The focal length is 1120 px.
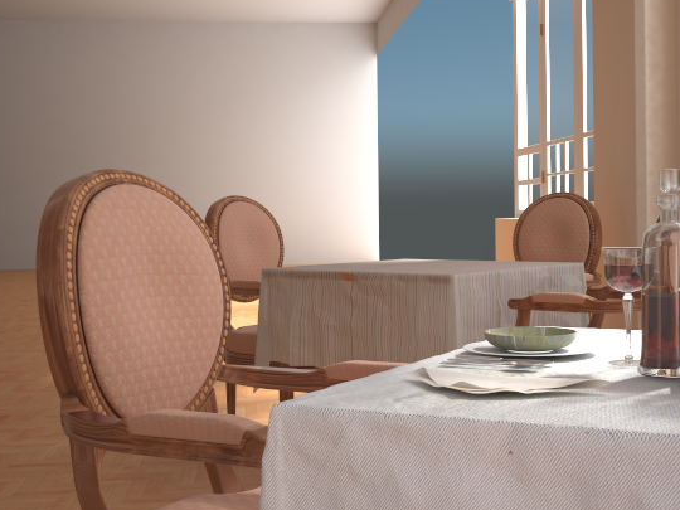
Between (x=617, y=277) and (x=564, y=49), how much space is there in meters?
5.96

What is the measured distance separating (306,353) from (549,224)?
1344 mm

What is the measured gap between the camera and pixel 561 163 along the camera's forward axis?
711cm

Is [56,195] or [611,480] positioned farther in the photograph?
[56,195]

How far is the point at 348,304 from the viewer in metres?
3.47

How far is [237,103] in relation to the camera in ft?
60.2

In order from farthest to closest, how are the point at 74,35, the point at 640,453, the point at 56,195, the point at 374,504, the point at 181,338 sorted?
the point at 74,35
the point at 181,338
the point at 56,195
the point at 374,504
the point at 640,453

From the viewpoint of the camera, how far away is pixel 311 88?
60.5ft

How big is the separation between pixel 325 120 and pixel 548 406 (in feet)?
57.7

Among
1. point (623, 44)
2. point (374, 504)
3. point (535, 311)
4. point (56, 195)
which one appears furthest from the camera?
point (623, 44)

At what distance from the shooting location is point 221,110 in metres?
18.3

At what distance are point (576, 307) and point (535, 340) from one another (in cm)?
181

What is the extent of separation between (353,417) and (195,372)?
732 millimetres

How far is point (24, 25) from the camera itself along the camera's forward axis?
59.2 feet

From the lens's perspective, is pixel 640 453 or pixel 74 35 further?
pixel 74 35

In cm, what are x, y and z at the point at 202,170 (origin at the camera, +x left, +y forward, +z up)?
(225, 1834, 138)

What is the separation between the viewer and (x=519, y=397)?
3.59 feet

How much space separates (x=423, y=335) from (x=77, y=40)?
15935 mm

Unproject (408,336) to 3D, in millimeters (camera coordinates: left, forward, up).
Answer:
(-205, 3327, -243)

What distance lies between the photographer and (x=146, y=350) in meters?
1.63

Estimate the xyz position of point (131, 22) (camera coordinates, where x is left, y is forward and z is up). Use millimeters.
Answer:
(3377, 18164, 3783)

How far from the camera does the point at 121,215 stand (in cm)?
163

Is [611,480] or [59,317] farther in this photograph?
[59,317]
